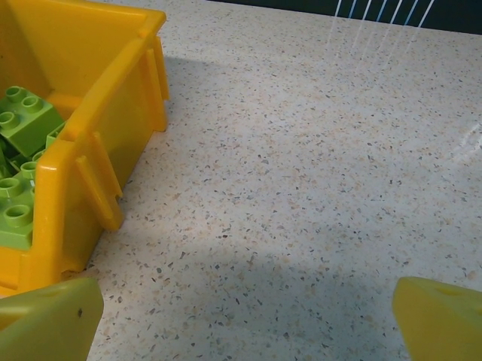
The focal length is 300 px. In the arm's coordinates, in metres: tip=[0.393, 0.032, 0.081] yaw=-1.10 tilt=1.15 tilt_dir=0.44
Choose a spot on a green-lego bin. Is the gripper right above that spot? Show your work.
Green-lego bin: at (97, 143)
Spot straight below the gripper: (235, 341)
Gap right in the picture ~ -0.067 m
Gap up in the picture ~ 0.065 m
Picture right, in the arm's axes = (cos(yaw), sin(yaw)) = (cos(-1.10), sin(-1.10)) = (0.454, -0.891)
Picture up, in the arm's axes = (-sin(yaw), cos(yaw)) = (0.891, 0.454)
Move = gap right * picture right + gap up * picture up = -0.067 * (0.454, -0.891) + 0.065 * (0.891, 0.454) = (0.027, 0.089) m
Target = tip + move = (0.393, 0.032) + (0.027, 0.089) = (0.420, 0.121) m
Length of the move = sqrt(0.027**2 + 0.089**2) = 0.093 m
Lined up (within 0.02 m)? 0.093 >= 0.02, so no
